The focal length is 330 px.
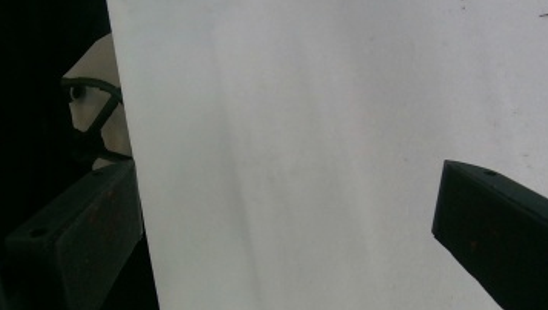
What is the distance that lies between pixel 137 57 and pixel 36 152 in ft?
0.661

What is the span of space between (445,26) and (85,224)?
18.7 centimetres

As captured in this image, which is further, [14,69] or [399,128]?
[14,69]

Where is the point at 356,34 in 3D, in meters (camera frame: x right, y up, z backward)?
(0.043, 0.064, -0.178)

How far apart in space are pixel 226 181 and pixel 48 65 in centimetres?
26.3

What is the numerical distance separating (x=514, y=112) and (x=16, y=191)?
1.211 feet

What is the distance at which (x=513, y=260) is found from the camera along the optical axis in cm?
7.2

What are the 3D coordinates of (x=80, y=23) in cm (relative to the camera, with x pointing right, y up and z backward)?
(-20.3, 13.8, -33.7)

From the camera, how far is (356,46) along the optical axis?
17.8 centimetres

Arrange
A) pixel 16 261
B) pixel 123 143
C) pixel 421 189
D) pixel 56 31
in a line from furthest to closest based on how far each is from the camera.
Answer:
pixel 123 143 > pixel 56 31 > pixel 421 189 > pixel 16 261

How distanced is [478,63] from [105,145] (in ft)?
2.504

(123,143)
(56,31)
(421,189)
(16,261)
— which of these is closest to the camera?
(16,261)

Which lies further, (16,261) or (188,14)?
(188,14)

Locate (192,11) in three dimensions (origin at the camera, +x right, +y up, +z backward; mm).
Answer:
(-45, 79, -181)

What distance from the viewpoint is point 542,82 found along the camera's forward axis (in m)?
0.175

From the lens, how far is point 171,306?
6.98 inches

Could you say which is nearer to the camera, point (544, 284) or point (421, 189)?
point (544, 284)

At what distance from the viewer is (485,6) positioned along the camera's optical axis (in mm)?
177

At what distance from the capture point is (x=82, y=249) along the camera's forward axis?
0.223 ft

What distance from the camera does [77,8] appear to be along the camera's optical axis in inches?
12.87

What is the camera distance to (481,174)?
0.086 meters

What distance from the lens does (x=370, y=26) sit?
0.585ft

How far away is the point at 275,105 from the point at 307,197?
52mm
